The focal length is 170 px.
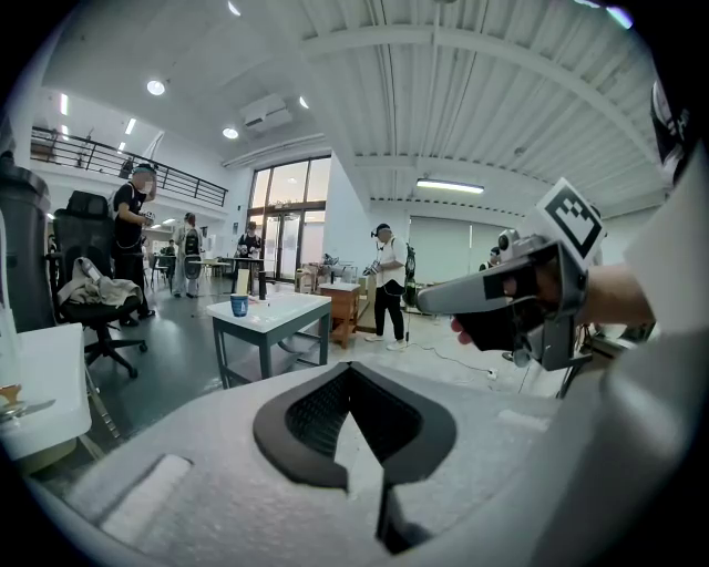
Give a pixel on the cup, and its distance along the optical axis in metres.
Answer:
(240, 305), 0.616 metres

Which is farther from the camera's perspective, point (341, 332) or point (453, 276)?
point (453, 276)

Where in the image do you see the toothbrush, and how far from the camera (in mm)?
(242, 282), 672 mm

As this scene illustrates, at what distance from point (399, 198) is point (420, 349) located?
3.612 metres

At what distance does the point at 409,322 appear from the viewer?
10.597 feet

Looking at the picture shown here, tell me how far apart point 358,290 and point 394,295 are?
51.7 cm

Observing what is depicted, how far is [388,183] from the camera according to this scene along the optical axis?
10.537 ft

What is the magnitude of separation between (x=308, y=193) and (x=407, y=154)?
12.166 feet

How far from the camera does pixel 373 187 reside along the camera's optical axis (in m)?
3.496

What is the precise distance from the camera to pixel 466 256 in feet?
13.008

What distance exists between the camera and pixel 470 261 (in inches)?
155.82

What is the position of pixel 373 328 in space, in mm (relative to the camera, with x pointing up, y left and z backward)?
(-770, -350, -2685)

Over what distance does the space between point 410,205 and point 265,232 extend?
15.705ft

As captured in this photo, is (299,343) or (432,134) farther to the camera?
(432,134)

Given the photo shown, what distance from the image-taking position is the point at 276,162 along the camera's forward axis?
5.021 metres

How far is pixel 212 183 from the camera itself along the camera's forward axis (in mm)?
4455

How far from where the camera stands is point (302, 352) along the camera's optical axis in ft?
3.365

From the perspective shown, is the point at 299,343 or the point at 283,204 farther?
the point at 283,204

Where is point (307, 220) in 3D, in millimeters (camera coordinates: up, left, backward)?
(1938, 1435, -5033)
